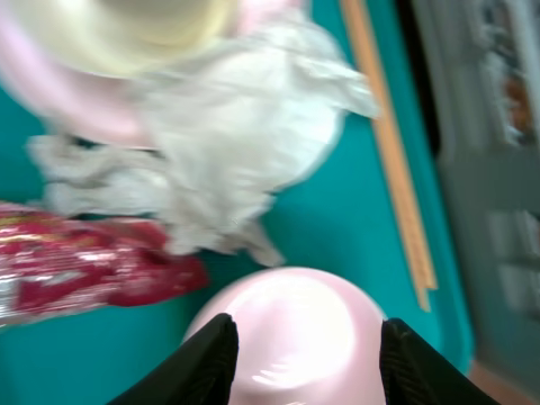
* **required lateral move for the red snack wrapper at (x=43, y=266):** Left.
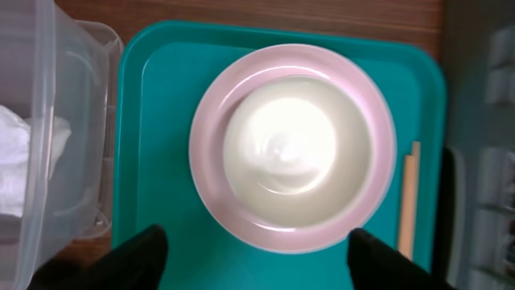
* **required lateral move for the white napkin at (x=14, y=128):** Left.
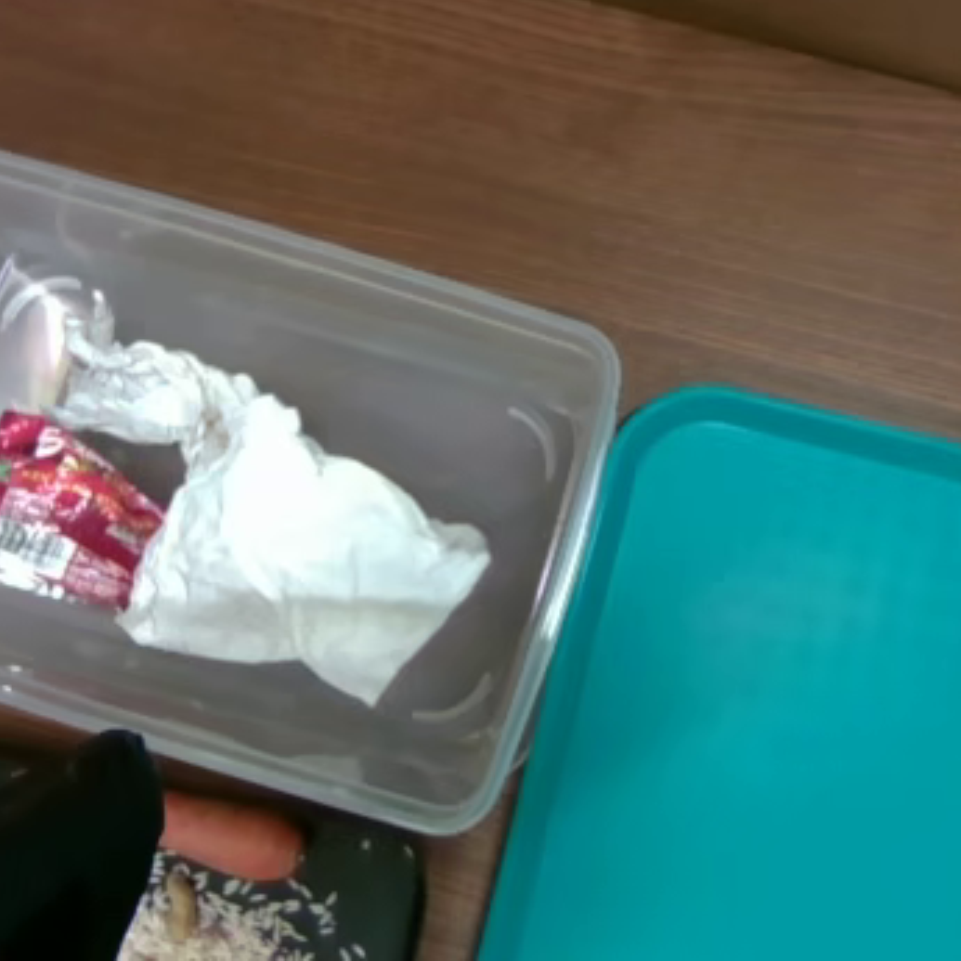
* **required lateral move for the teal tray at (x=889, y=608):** Right.
